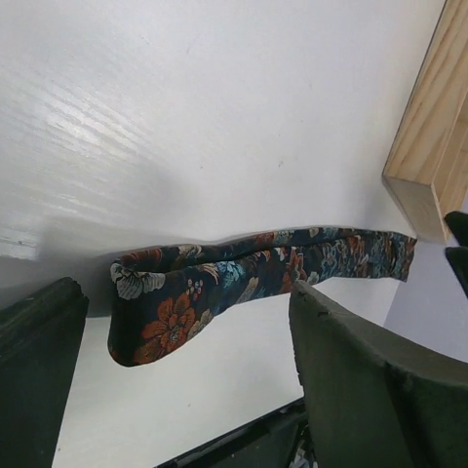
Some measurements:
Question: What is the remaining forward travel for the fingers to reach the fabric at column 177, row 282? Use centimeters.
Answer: 1.0 centimeters

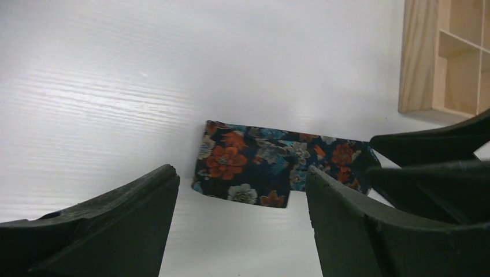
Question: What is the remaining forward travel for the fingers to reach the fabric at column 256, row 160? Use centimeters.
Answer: 4.2 centimeters

